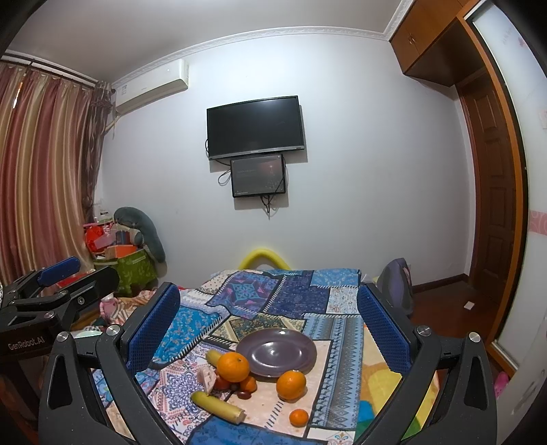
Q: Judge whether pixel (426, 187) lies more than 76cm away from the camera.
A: yes
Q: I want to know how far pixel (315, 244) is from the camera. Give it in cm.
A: 159.1cm
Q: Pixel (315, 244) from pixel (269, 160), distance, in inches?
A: 28.2in
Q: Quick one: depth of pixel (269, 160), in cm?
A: 146.6cm
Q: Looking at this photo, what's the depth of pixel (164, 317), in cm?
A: 8.9cm
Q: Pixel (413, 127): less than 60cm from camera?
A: no
